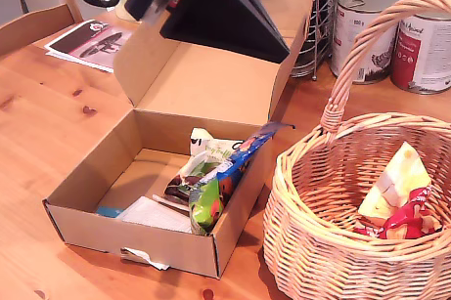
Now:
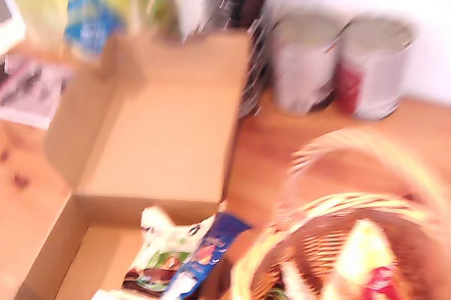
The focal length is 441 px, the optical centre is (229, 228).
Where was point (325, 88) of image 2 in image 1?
[383, 57]
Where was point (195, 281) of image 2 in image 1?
[235, 163]
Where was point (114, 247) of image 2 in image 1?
[163, 166]
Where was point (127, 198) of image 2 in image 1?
[181, 118]
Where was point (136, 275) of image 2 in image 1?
[179, 181]
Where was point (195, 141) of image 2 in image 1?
[251, 78]
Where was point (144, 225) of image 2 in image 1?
[192, 137]
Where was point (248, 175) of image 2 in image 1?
[297, 124]
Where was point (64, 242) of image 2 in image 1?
[118, 150]
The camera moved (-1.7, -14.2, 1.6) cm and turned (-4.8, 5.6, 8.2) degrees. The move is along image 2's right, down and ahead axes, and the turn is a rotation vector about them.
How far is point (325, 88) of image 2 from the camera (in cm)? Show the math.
Match in image 1: (383, 57)
Lens distortion: small
Without the rotation = (383, 57) rotated by (4.8, -5.6, -8.2) degrees = (313, 1)
Parallax in y = 1 - 88 = -87 px
Pixels from centre = 1 - 228 = -227 px
Depth = (focal length * move down - pixels from centre * move ahead) / parallax = (441 * (-14.2) - (-227) * 1.6) / (-87) = (-6262.2 - (-363.2)) / (-87) = -5899 / (-87) = 67.8 cm
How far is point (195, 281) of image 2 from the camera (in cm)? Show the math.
Match in image 1: (235, 163)
Lens distortion: small
Without the rotation = (235, 163) rotated by (4.8, -5.6, -8.2) degrees = (179, 127)
Parallax in y = 127 - 281 = -154 px
Pixels from centre = 127 - 228 = -101 px
Depth = (focal length * move down - pixels from centre * move ahead) / parallax = (441 * (-14.2) - (-101) * 1.6) / (-154) = (-6262.2 - (-161.6)) / (-154) = -6100.6 / (-154) = 39.6 cm
